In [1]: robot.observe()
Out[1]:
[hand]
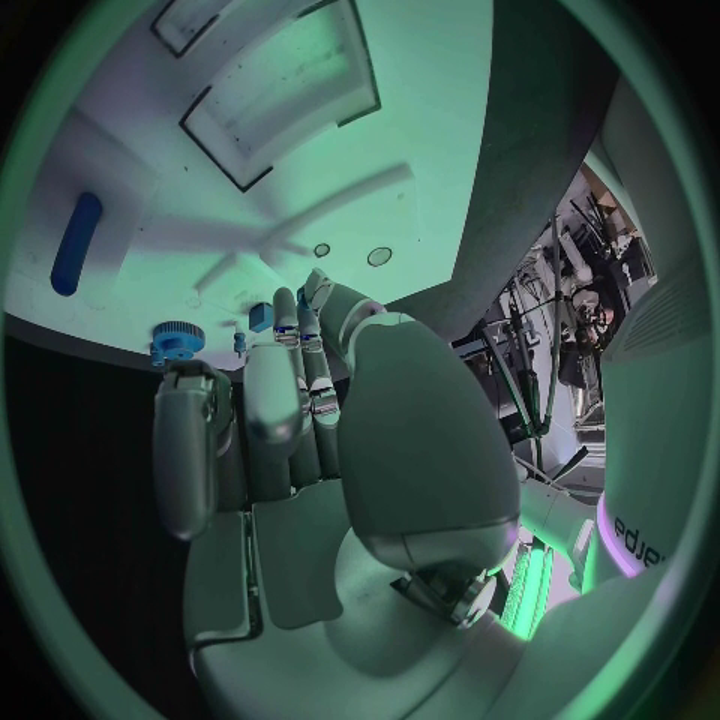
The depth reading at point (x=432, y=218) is 0.139 metres.
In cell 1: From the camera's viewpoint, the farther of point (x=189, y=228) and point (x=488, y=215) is point (x=488, y=215).
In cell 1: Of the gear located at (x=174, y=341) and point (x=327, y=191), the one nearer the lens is point (x=327, y=191).
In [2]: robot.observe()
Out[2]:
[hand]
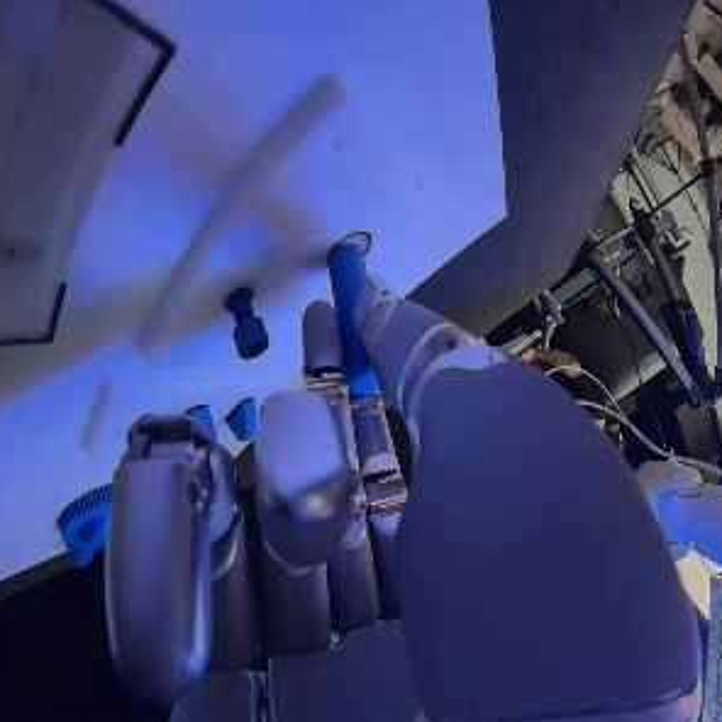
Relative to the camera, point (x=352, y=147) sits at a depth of 0.102 metres.
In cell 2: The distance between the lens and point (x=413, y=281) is 0.228 metres.
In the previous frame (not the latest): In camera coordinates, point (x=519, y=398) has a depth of 0.525 metres.
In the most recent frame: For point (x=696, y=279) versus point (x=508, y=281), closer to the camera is point (x=508, y=281).
